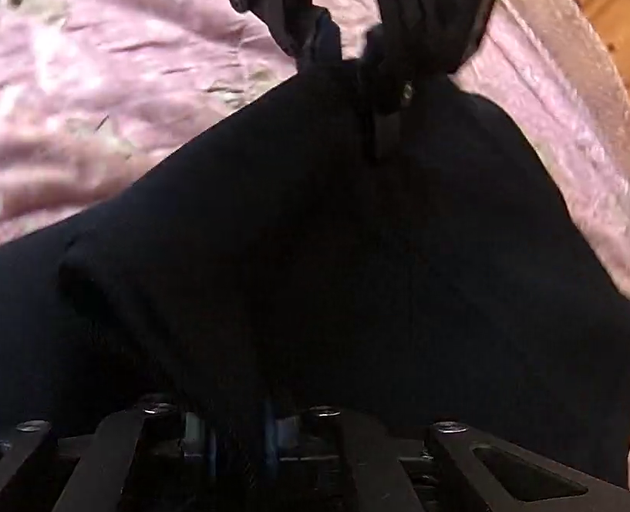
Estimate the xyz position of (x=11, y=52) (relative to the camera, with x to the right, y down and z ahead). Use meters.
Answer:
(-0.117, -0.081, 0.192)

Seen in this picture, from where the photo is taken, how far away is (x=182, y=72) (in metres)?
0.244

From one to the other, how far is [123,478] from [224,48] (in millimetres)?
241

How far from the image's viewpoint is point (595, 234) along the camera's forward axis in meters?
0.454

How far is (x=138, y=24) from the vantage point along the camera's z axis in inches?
9.57

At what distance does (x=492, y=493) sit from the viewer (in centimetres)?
7.0

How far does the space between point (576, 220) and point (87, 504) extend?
45.2 centimetres

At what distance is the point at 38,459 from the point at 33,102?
0.157 m

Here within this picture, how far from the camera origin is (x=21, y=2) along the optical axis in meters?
0.206

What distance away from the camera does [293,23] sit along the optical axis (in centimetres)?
22.5

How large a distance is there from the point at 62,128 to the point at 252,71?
11.3 centimetres

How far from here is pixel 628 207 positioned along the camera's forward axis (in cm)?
54.8

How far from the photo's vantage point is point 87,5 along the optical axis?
22.9 cm

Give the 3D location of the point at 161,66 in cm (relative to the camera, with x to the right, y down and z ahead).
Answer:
(-6.6, -8.5, 23.8)

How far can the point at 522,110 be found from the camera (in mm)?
492

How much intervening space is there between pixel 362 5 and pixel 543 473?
39.3 cm

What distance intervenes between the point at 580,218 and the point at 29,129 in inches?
16.49

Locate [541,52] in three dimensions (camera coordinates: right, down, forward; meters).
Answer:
(0.237, -0.206, 0.530)
